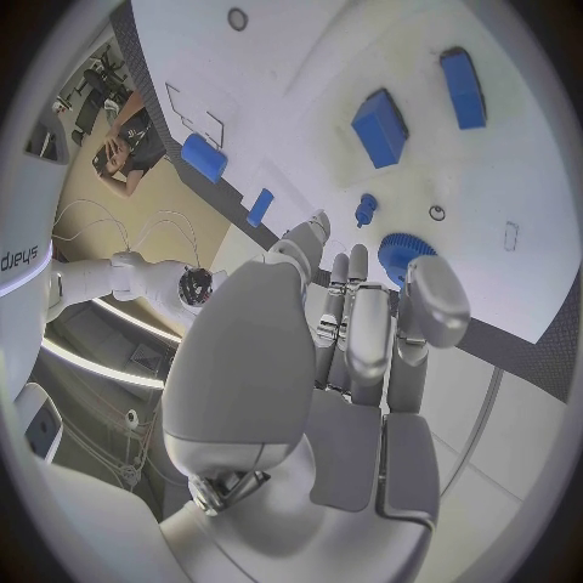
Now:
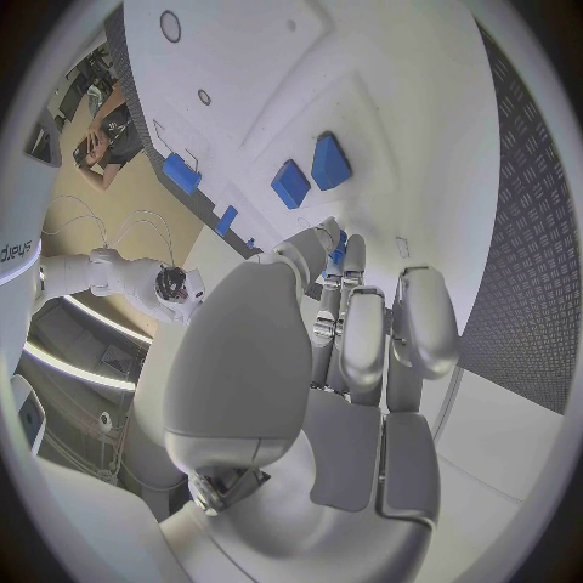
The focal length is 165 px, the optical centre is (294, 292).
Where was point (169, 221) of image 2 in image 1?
[195, 223]
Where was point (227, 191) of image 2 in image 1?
[261, 170]
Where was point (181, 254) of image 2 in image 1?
[207, 255]
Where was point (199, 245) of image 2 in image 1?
[226, 246]
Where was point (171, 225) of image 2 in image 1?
[197, 226]
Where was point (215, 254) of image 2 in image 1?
[242, 254]
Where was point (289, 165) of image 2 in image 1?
[376, 102]
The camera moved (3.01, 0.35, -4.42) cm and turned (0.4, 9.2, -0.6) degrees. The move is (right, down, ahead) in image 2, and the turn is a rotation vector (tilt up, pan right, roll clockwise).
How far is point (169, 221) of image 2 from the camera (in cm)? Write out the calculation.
Match in image 1: (195, 223)
Lens distortion: too large to triangulate
Estimated depth ≈ 119.8 cm
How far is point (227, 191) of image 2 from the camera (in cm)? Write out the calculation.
Match in image 1: (261, 170)
Lens distortion: too large to triangulate
Estimated depth ≈ 19.0 cm
